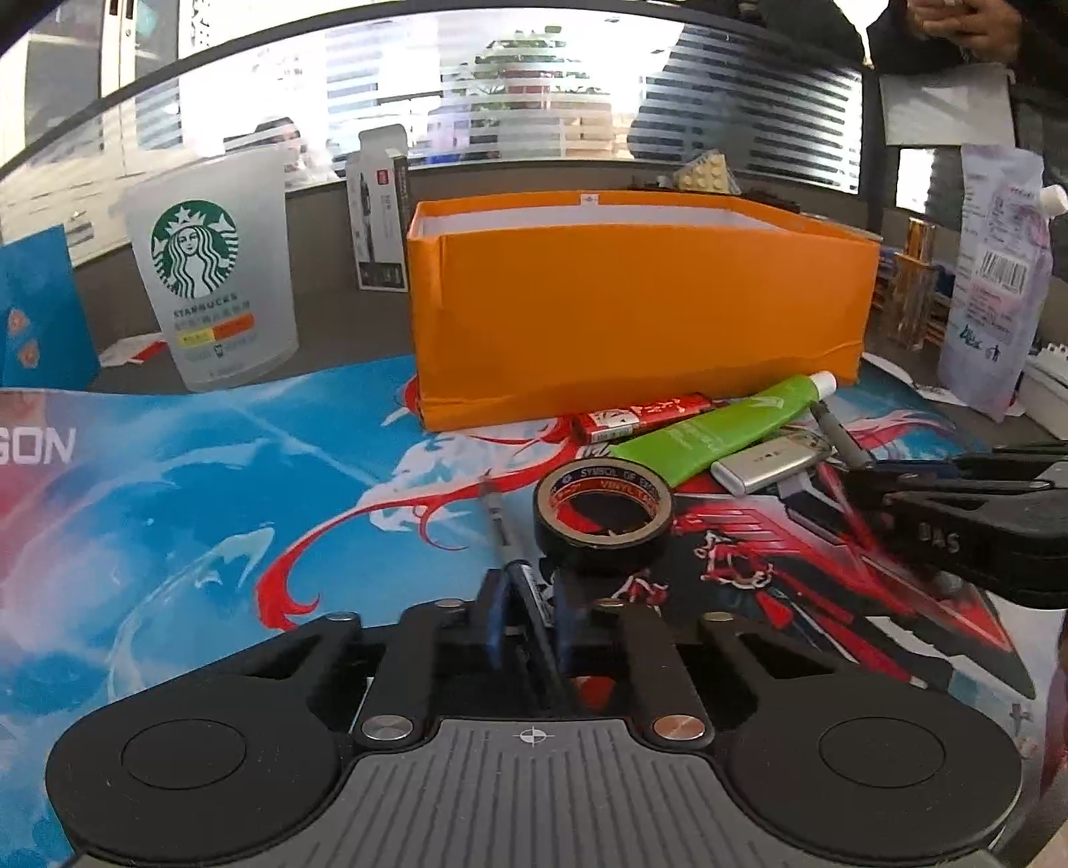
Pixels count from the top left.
Is the black tape roll located at x=605, y=515 too wide relative to a 1 inch gripper opening?
(a) Yes (b) No
a

From the black tape roll located at x=605, y=515, in which camera directions and by how much does the dark pen located at x=498, y=518 lie? Left/right, up/down, forward/back please.
(a) right by 2 inches / down by 0 inches / forward by 0 inches (b) left by 2 inches / down by 0 inches / forward by 0 inches
b

